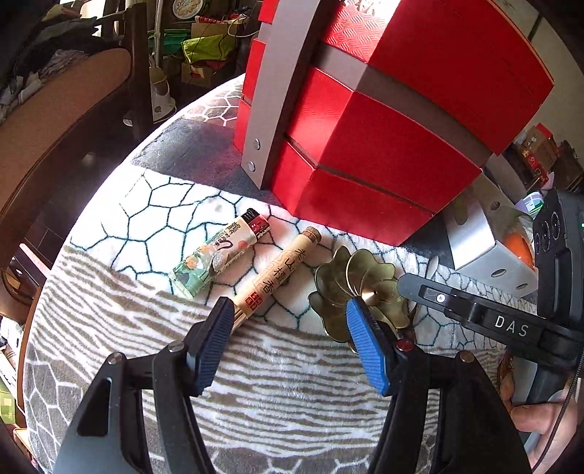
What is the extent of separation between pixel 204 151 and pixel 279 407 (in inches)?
8.91

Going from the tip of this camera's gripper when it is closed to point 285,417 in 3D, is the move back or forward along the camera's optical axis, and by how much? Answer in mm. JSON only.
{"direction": "back", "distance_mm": 20}

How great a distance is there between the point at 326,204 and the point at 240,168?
0.089m

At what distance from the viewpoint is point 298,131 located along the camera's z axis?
137 millimetres

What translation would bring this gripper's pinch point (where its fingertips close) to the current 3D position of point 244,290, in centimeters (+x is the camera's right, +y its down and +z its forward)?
(-2.8, -0.7, 0.3)

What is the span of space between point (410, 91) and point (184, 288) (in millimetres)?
171

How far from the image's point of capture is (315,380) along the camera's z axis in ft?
0.418

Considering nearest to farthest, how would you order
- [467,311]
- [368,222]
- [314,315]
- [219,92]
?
[467,311], [314,315], [368,222], [219,92]

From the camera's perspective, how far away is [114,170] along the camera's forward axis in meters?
0.160

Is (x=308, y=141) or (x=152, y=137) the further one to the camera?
(x=152, y=137)

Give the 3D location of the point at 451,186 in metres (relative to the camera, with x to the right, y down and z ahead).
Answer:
(0.115, -0.042, 0.129)

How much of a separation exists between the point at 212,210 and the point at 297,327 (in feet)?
0.356

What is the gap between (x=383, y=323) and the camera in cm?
9.2

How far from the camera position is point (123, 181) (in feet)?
0.517

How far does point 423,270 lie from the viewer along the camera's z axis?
200 millimetres

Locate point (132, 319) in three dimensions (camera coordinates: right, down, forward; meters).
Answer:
(-0.103, 0.048, 0.113)

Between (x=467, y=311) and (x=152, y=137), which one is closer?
(x=467, y=311)

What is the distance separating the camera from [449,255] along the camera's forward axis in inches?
8.84

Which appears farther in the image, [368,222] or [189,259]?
[368,222]

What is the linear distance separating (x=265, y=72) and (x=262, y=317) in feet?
0.537

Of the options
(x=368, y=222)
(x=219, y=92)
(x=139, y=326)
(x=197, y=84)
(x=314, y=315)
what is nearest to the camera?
(x=139, y=326)

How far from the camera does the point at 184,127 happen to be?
21.1cm

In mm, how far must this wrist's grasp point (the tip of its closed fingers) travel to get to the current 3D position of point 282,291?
23

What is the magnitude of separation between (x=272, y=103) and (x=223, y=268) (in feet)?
0.375

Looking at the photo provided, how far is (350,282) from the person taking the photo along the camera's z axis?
0.170 meters

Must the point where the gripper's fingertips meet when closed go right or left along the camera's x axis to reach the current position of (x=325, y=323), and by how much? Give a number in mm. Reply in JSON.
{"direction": "right", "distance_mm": 23}

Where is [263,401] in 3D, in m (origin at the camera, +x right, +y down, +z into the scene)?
(-0.017, 0.096, 0.113)
